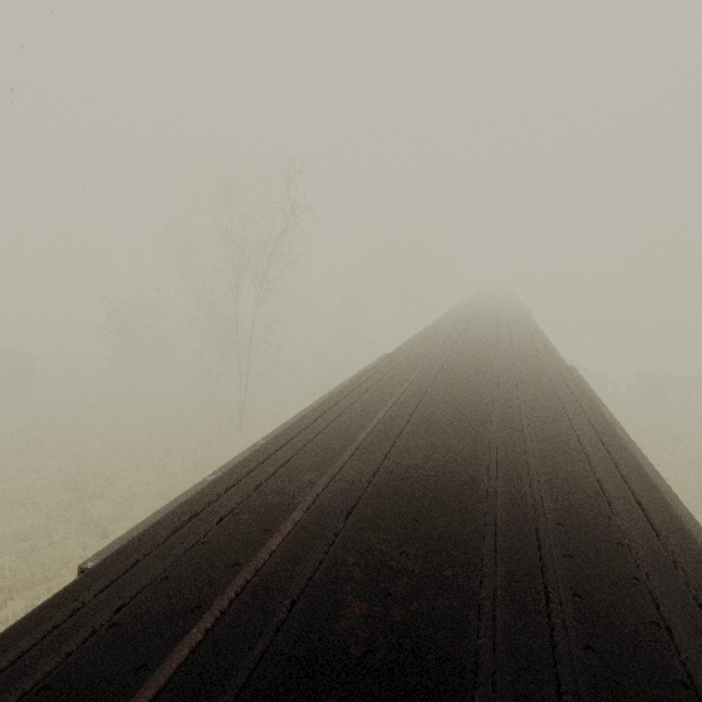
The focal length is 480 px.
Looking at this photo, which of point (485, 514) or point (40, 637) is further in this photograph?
point (485, 514)

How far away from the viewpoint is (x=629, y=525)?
10.1 feet

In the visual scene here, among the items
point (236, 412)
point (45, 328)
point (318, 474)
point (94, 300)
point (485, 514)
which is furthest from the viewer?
point (94, 300)

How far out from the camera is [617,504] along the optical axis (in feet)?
10.7

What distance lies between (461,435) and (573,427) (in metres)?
1.50

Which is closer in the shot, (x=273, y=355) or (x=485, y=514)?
(x=485, y=514)

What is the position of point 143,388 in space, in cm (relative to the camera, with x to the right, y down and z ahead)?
(-1113, 193, 2679)

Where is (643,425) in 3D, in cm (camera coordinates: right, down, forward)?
(1319, 333, 2088)

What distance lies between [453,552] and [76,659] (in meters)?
1.72

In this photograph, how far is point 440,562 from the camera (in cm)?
244

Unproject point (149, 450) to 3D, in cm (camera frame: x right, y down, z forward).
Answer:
(-730, 359, 1821)

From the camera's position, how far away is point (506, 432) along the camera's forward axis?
4.42m

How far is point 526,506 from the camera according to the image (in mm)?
3096

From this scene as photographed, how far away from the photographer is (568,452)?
417cm

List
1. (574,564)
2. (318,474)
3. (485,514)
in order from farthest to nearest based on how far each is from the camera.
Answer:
(318,474), (485,514), (574,564)

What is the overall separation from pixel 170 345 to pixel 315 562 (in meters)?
32.7

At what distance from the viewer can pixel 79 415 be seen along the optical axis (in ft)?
73.9

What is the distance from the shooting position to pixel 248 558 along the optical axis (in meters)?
2.62

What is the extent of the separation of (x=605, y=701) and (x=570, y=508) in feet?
4.95

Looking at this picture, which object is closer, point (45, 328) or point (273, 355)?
point (273, 355)
